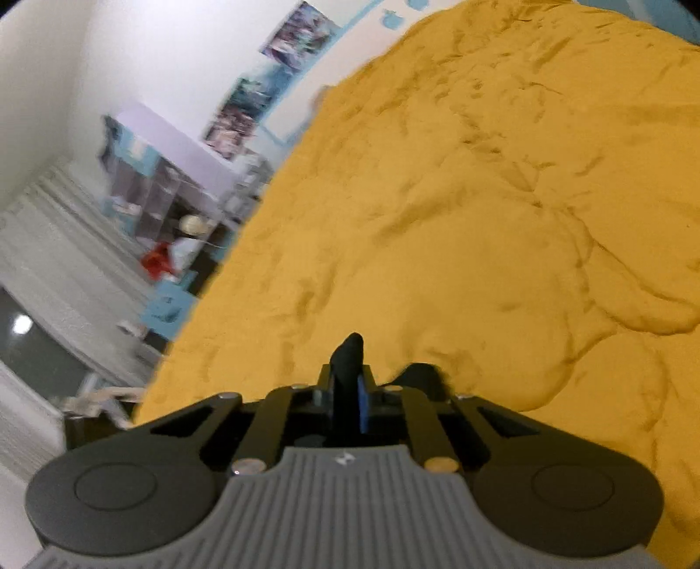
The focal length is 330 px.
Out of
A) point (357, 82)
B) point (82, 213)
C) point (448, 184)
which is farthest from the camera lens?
point (82, 213)

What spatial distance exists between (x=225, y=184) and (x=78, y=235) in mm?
1638

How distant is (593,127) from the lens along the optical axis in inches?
7.68

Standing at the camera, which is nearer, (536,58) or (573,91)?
(573,91)

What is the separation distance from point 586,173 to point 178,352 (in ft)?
3.458

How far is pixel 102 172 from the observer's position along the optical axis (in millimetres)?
2338

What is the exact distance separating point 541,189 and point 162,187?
8.787 feet

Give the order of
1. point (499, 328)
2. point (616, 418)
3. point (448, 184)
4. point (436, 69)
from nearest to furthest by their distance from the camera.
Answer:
point (616, 418) → point (499, 328) → point (448, 184) → point (436, 69)

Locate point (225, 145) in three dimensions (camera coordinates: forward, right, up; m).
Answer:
(2.032, -0.845, 1.036)

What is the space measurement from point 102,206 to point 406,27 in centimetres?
301.4

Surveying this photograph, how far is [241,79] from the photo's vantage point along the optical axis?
1627 millimetres

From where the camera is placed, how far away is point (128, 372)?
90.91 inches

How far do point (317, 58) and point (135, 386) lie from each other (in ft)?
9.084

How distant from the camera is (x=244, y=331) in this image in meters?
0.603

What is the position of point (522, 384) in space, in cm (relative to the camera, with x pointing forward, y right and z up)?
(14.6, 8.9, -4.6)

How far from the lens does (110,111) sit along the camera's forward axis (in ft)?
6.206

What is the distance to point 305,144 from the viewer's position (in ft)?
4.148

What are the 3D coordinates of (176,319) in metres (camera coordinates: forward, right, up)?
(2.044, -1.165, -0.174)

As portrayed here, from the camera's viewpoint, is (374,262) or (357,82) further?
(357,82)

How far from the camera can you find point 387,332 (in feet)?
0.866

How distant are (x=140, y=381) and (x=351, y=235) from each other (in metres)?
2.735

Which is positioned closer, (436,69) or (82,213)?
(436,69)

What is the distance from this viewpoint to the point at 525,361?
15.3 centimetres
